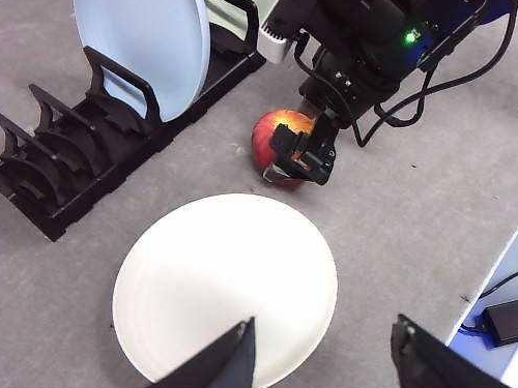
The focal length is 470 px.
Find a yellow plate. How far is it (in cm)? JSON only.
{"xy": [225, 288], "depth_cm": 44.8}
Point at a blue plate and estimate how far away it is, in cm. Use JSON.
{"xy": [142, 40], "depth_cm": 51.1}
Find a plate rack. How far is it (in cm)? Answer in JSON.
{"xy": [80, 163], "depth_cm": 49.5}
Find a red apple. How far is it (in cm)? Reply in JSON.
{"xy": [263, 141], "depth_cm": 47.0}
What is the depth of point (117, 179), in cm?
51.2
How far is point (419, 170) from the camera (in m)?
0.53
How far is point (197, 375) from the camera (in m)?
0.10
